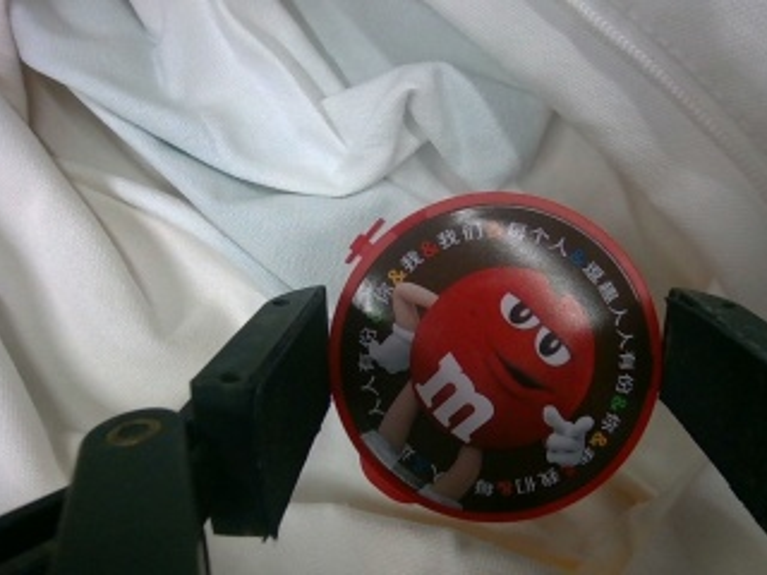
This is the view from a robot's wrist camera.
the red-rimmed round lid grip opening (meters)	0.054
the red-rimmed round lid depth (from camera) (meters)	0.096
